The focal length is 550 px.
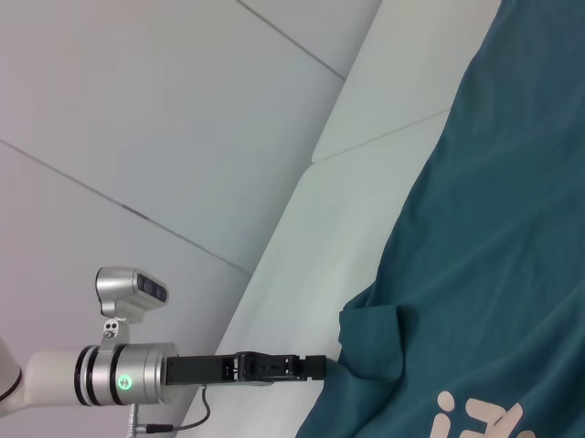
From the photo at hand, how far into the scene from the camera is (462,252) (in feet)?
1.475

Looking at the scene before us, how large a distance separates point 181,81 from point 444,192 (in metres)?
0.595

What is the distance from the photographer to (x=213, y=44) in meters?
0.982

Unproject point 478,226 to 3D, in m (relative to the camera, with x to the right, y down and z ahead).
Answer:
(0.146, 0.004, 0.449)

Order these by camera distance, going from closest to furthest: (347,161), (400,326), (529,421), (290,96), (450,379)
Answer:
(529,421), (450,379), (400,326), (347,161), (290,96)

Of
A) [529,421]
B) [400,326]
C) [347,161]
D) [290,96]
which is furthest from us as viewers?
[290,96]

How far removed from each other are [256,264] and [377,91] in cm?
36.7

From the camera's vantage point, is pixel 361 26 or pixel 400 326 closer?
pixel 400 326

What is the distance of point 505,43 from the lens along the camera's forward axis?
549 millimetres

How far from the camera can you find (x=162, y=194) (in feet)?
3.057

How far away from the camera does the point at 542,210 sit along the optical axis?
39.6cm

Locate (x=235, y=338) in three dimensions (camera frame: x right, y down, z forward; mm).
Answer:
(-95, 180, 850)

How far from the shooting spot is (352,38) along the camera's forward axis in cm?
109.3

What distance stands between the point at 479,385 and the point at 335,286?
0.311m

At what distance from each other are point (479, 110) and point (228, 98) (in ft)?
1.830

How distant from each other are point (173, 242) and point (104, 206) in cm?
12.3

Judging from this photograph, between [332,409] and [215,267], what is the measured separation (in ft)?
1.662

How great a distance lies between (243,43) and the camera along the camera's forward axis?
100.5cm

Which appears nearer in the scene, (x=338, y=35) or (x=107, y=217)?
(x=107, y=217)

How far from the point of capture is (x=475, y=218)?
18.00 inches

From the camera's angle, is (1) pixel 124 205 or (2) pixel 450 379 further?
(1) pixel 124 205

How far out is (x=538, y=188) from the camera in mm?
412

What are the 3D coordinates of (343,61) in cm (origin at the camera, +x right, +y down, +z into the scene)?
(8.9, -31.3, 108.2)
